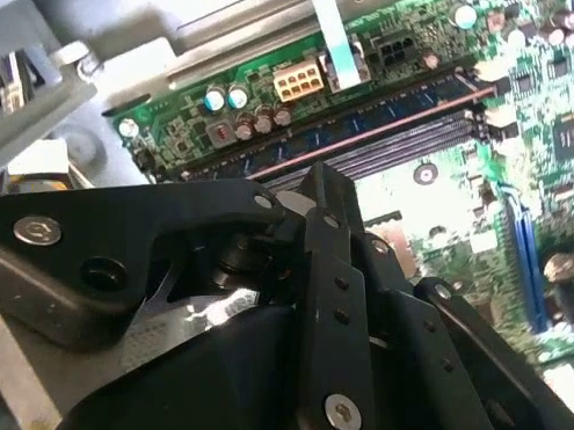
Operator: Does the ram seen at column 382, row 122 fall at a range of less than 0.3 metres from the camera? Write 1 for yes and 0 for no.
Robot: 1
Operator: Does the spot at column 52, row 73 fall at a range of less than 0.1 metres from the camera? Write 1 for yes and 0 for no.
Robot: 0
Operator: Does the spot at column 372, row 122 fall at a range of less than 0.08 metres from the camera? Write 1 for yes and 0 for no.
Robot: 0
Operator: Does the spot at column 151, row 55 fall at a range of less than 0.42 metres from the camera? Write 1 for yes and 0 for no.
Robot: 1
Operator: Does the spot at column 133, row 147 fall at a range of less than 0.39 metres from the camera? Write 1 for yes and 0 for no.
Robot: 1
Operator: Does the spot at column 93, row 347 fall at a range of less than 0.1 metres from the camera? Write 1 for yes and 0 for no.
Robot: 1
